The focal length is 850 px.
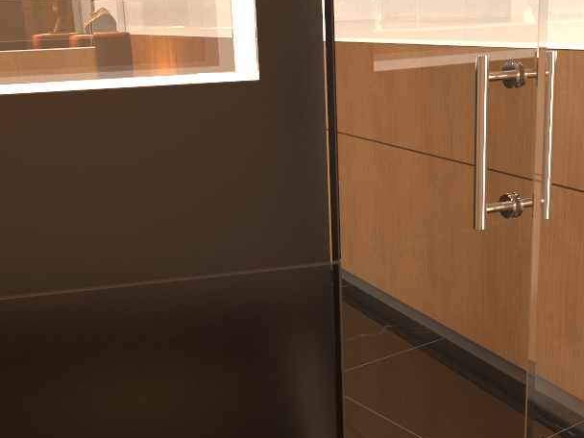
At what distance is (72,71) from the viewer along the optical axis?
2143 mm

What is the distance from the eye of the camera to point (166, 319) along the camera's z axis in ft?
7.66

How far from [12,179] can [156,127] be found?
0.38 m

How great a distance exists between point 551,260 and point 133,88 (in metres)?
1.93

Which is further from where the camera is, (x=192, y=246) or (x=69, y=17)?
(x=192, y=246)

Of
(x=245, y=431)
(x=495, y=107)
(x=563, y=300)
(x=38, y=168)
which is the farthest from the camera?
(x=563, y=300)

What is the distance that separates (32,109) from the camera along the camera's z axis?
214 centimetres

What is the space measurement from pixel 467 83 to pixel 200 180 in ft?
2.78

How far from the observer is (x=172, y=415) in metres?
2.40

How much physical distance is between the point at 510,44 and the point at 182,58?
94 centimetres

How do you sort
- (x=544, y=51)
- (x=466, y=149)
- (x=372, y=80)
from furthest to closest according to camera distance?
(x=372, y=80)
(x=466, y=149)
(x=544, y=51)

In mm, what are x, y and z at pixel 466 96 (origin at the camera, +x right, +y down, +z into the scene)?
(346, -243, 1691)

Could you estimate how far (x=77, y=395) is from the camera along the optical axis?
2324 millimetres

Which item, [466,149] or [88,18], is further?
[88,18]

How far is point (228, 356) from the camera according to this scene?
240cm

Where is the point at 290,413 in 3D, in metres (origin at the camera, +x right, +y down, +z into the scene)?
(0.00, 0.57, 2.48)

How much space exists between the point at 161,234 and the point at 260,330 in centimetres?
40

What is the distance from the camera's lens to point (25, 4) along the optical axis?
2086mm

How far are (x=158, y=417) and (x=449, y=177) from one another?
113 centimetres

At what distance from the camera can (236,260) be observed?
7.68 ft

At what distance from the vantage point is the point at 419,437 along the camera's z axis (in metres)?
2.05

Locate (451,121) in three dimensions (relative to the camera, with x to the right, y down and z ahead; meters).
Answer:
(0.33, -0.20, 1.75)

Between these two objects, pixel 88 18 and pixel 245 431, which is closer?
pixel 88 18
